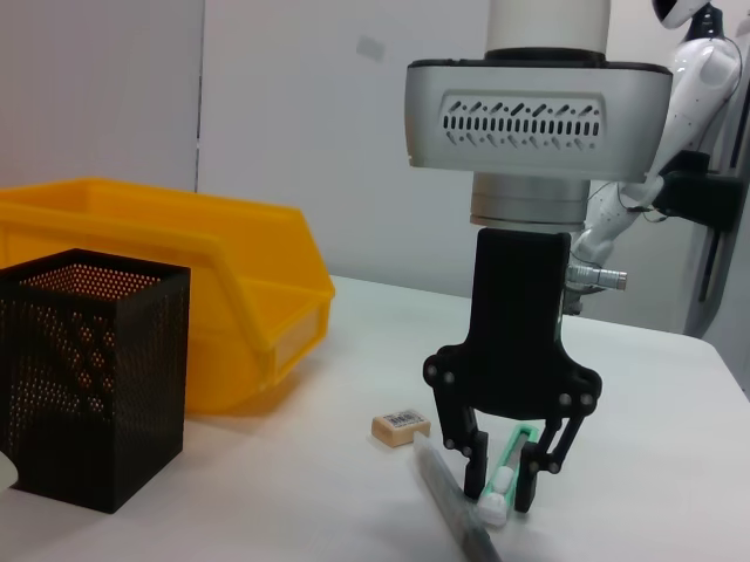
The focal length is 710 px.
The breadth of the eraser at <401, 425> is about 0.021 metres.
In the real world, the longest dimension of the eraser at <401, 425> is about 0.039 metres.
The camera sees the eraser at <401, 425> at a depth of 0.451 metres.
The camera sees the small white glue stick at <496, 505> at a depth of 0.374 metres.
